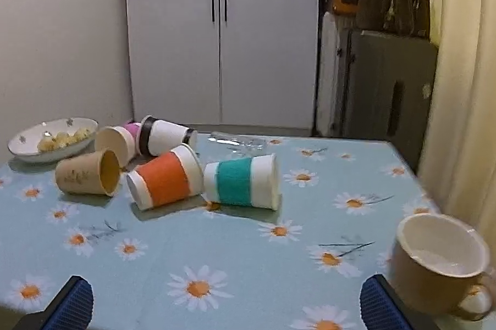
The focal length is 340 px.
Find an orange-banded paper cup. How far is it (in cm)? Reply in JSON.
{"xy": [174, 176], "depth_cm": 44.6}
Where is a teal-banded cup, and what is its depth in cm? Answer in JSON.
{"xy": [248, 181], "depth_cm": 42.7}
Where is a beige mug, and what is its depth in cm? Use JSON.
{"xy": [428, 278], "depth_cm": 24.7}
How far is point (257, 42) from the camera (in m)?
1.630
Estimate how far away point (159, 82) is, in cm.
180.0
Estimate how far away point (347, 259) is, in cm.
36.3
